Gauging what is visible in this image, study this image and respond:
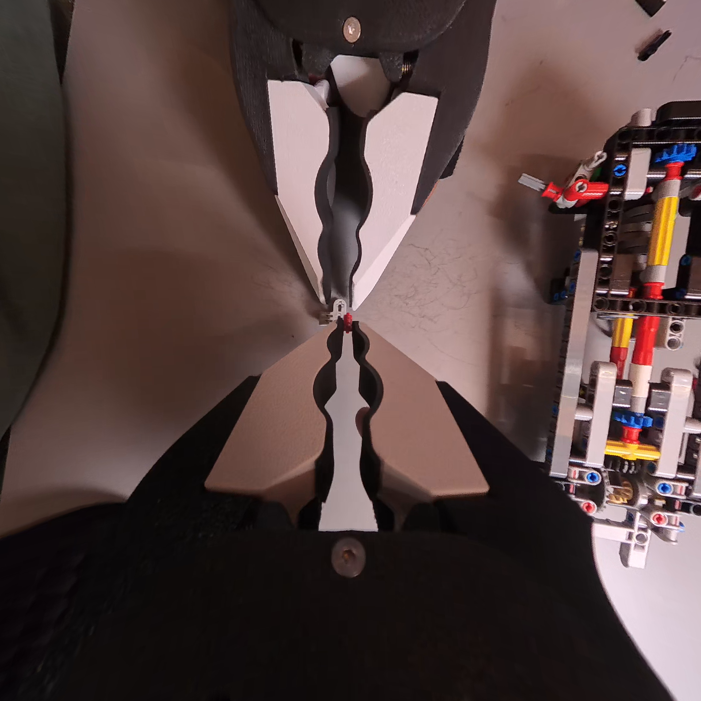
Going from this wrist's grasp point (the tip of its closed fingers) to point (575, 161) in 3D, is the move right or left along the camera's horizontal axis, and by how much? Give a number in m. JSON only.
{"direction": "right", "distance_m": 0.148}

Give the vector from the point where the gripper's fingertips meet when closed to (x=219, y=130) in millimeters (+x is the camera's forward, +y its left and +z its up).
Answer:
(31, 82, 123)

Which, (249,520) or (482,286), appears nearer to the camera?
(249,520)

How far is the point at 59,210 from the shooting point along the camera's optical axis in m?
0.163

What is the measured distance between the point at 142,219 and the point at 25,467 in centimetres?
16.7

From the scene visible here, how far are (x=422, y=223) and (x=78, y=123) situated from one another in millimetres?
221

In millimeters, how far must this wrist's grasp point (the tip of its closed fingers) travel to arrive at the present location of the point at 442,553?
115

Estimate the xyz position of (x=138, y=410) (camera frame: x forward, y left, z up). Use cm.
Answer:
(18.2, 13.1, -3.7)

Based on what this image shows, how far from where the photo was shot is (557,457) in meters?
0.154

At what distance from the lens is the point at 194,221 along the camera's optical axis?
0.183m

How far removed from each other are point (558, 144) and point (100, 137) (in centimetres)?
29.0

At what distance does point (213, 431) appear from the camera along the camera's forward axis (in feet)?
0.252

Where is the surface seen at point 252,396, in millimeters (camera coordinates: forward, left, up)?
(88, 30, -14)

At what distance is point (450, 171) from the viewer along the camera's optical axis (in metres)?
0.149

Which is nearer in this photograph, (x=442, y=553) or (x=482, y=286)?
(x=442, y=553)

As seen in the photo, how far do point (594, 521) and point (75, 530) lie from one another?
0.951ft

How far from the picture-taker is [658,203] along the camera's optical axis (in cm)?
14.2

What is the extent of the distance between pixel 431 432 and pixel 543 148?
21.9 centimetres

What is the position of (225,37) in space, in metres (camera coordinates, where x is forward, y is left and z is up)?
(0.184, 0.078, 0.195)

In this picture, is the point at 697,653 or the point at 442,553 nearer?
the point at 442,553

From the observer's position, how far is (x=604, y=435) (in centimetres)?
15.0

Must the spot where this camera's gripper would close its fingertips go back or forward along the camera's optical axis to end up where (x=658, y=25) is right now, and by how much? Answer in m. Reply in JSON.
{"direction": "forward", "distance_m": 0.042}

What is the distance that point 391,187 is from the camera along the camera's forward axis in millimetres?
126

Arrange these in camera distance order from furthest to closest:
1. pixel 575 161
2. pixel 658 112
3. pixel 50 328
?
pixel 575 161 → pixel 50 328 → pixel 658 112

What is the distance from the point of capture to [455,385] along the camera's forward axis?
0.626 feet

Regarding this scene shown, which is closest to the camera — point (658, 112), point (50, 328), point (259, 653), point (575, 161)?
point (259, 653)

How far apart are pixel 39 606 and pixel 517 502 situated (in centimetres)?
25.0
